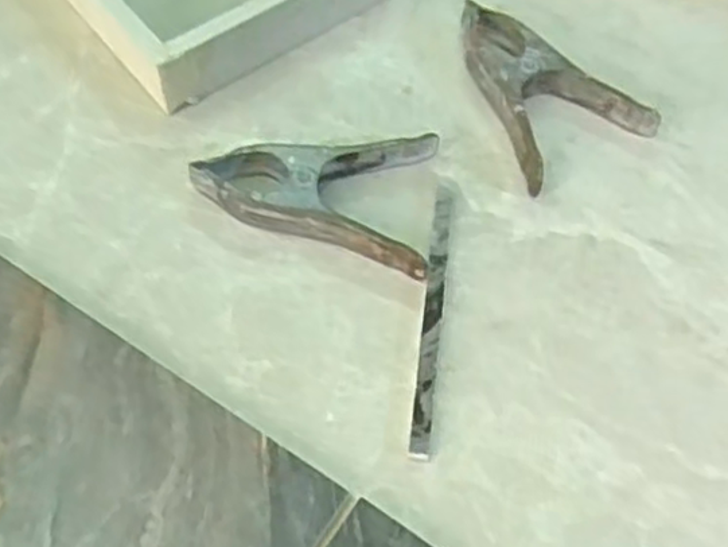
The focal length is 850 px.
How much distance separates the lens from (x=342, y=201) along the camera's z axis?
0.573 meters

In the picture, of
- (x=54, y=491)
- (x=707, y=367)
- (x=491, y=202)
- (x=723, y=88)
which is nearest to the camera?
(x=54, y=491)

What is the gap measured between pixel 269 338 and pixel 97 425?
11.3 centimetres

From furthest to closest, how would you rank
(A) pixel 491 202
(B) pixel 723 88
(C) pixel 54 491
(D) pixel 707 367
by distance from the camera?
(B) pixel 723 88
(A) pixel 491 202
(D) pixel 707 367
(C) pixel 54 491

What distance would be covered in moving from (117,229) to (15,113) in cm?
13.0

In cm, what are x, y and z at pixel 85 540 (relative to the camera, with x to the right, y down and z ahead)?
(-15.0, 14.4, 45.2)

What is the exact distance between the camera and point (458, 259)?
559mm

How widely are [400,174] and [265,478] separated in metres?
0.236

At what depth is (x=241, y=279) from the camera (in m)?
0.541

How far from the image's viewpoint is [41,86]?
0.618 meters

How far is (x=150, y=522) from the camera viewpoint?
0.458m

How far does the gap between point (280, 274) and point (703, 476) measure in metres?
0.281

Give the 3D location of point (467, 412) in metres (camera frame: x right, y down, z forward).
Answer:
(0.062, 0.083, 0.505)

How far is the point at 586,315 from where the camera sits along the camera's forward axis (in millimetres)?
541

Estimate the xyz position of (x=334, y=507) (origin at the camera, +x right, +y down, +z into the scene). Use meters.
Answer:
(-0.016, 0.129, 0.466)

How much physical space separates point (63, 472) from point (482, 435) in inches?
9.42

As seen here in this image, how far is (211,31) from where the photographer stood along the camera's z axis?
0.592 meters

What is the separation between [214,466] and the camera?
47.6 centimetres

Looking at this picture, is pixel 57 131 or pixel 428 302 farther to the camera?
pixel 57 131

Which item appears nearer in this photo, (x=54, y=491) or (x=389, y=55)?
(x=54, y=491)

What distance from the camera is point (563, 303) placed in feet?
1.780

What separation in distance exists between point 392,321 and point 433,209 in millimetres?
90

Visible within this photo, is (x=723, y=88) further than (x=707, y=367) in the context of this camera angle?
Yes
